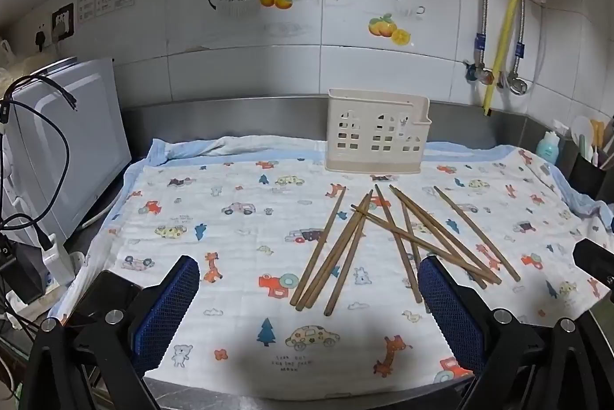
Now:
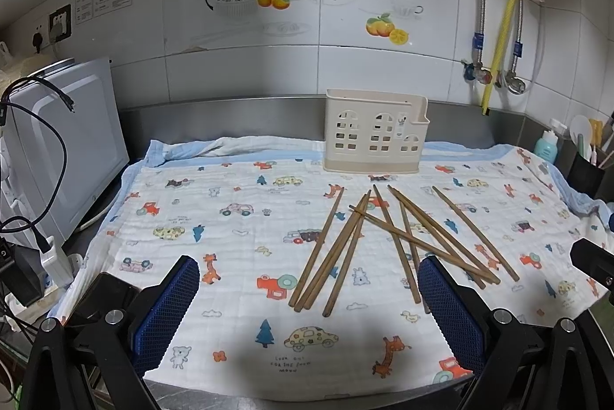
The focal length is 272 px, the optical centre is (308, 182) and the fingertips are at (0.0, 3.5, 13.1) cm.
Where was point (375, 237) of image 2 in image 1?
[376, 237]
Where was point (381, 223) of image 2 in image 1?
[382, 222]
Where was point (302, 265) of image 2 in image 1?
[303, 264]
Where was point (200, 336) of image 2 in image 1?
[201, 335]
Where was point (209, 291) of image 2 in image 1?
[210, 289]
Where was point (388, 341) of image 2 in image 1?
[389, 341]
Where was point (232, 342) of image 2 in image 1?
[233, 341]
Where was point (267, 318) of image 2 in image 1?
[268, 317]
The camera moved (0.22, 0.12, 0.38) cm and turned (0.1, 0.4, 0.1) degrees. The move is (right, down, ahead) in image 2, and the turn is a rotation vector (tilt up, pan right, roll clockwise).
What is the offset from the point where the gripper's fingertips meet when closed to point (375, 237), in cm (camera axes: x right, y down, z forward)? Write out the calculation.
Match in image 1: (376, 237)
Lens distortion: small
Without the rotation = (376, 237) rotated by (-0.1, -0.4, -0.1) degrees = (374, 237)
Shift in x = 374 - 375 = -1 px, too small to triangulate
Depth by eye ~ 36.2 cm
Right of the camera ~ 9.2 cm
Down from the camera ~ 7.7 cm
Offset = (right, down, depth) - fingertips = (9.2, 7.7, 36.2) - (0.0, 3.5, 13.1) = (9.2, 4.2, 23.1) cm
Would closing now pinch that exact spot? no
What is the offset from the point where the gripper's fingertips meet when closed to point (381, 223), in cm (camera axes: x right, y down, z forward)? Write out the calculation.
Match in image 1: (382, 222)
Lens distortion: small
Without the rotation = (382, 222) rotated by (-0.1, -0.4, -0.1) degrees = (380, 222)
Shift in x = 380 - 381 = -1 px, too small to triangulate
Depth by eye ~ 37.6 cm
Right of the camera ~ 10.3 cm
Down from the camera ~ 5.9 cm
Offset = (right, down, depth) - fingertips = (10.3, 5.9, 37.6) - (0.0, 3.5, 13.1) = (10.3, 2.4, 24.5) cm
Would closing now pinch that exact spot? no
